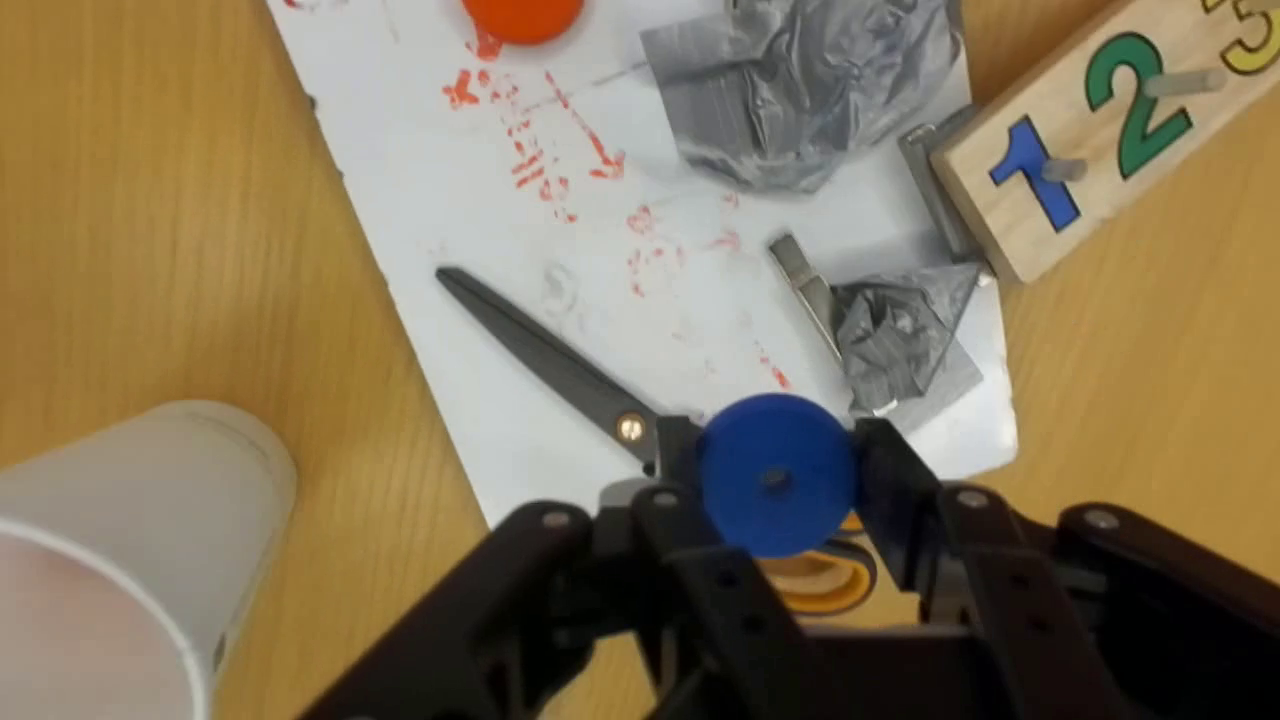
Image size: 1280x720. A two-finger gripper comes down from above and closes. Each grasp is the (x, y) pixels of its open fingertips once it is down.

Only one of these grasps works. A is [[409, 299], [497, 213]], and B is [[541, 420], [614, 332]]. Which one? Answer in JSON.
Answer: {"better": "B", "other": "slips"}

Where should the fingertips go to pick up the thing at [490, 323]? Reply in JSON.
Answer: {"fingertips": [[520, 407], [584, 305]]}

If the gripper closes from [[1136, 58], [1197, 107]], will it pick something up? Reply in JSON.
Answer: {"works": false, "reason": "slips"}

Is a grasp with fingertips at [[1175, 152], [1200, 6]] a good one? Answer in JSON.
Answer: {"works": true}

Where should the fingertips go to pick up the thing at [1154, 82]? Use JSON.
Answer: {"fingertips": [[1176, 133], [1194, 27]]}

